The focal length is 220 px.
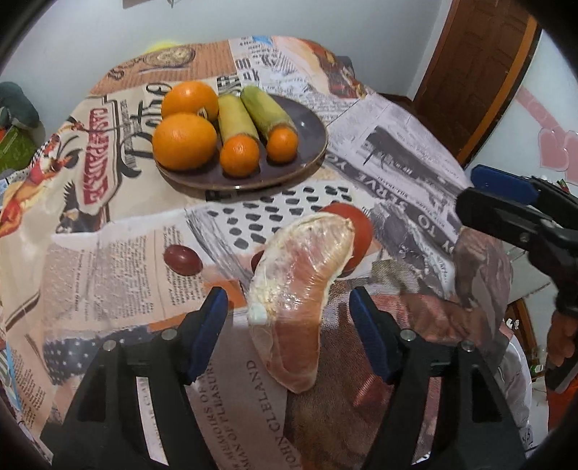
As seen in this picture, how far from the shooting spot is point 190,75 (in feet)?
1.108

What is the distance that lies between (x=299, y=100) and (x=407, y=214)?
24.0cm

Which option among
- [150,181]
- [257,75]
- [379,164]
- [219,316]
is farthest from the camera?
[257,75]

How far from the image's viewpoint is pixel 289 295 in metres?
0.121

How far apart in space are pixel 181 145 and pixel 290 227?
0.121 metres

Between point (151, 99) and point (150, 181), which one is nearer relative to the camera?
point (150, 181)

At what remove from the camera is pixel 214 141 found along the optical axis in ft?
0.604

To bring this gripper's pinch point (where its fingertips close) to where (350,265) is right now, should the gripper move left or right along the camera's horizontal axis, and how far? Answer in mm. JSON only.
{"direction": "right", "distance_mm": 41}

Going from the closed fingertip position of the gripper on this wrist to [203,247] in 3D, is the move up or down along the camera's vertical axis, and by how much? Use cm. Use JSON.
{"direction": "up", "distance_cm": 2.4}

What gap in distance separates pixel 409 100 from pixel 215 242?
2425 millimetres

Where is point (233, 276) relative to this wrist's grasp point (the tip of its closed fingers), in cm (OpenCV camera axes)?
(-4.0, -0.4, 2.4)

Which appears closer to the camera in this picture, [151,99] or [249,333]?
[249,333]

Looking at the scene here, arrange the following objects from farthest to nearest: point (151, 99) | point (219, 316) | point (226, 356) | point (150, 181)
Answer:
point (151, 99)
point (150, 181)
point (226, 356)
point (219, 316)

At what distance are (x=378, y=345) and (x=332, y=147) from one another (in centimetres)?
23.0

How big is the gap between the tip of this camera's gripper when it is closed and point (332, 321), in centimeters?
3.8

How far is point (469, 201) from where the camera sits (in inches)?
2.97

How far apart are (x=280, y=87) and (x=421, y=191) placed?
29.7 cm

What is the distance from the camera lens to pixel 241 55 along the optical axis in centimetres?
38.7

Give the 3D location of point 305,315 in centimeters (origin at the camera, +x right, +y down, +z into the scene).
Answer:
(0.9, 4.6, 11.7)

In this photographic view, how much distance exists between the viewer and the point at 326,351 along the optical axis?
125mm

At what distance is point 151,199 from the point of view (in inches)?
6.98

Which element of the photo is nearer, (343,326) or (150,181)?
(343,326)

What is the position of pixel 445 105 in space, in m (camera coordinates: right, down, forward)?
(1.387, -1.137, 1.356)

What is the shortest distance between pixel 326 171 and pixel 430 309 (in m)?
0.167

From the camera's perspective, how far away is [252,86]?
245 mm

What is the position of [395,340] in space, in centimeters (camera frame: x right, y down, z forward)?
(3.9, 4.0, 6.9)

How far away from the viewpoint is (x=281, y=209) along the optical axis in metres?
0.188
